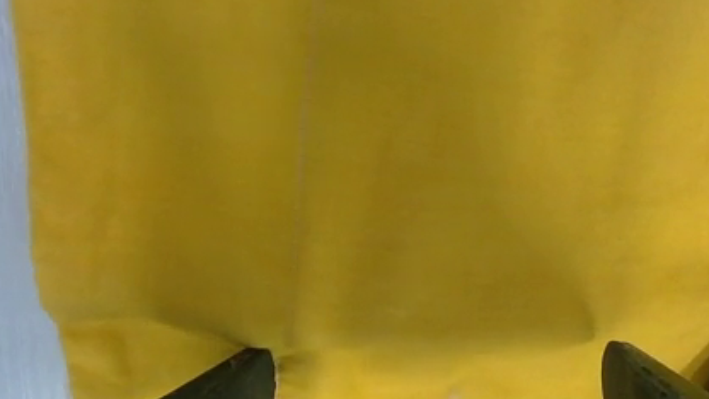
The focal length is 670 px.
Question: Am I, at my fingertips, closer than 4 inches to the yellow Pikachu cloth near (418, 128)?
Answer: Yes.

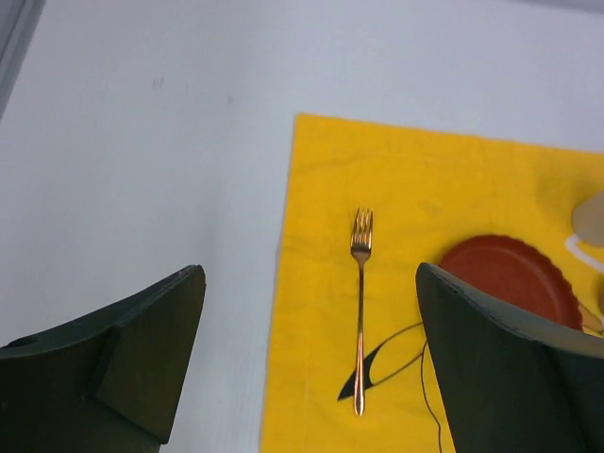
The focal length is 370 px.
Question: Am I, at my fingertips, closer than 7.2 inches to the fork near (361, 235)?
Answer: No.

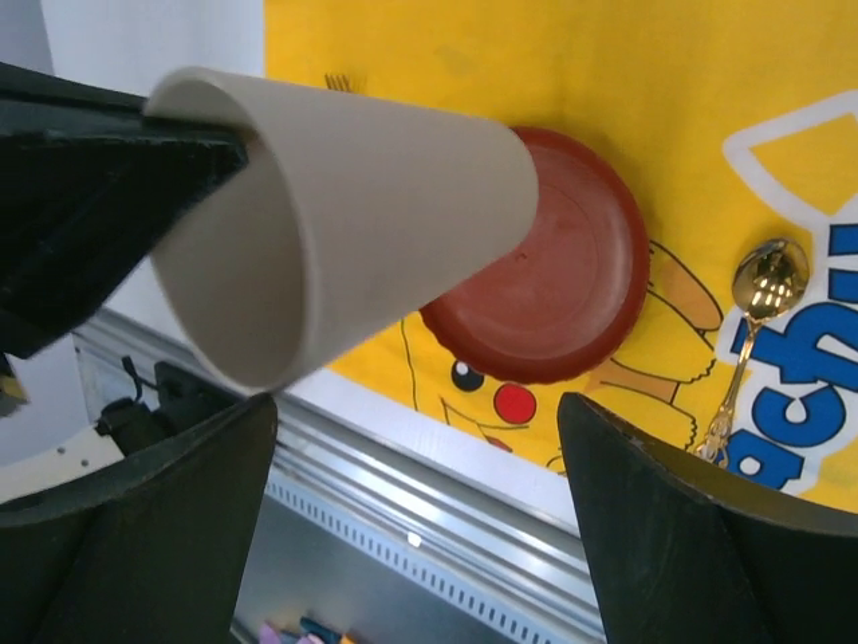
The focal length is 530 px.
Question: Am I, at my fingertips, closer than 7 inches to the gold spoon near (770, 282)?
Answer: No.

